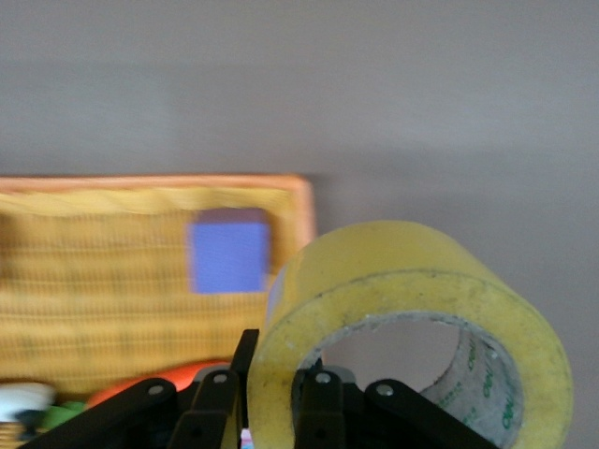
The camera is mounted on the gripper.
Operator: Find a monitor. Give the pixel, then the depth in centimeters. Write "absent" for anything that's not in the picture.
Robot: absent
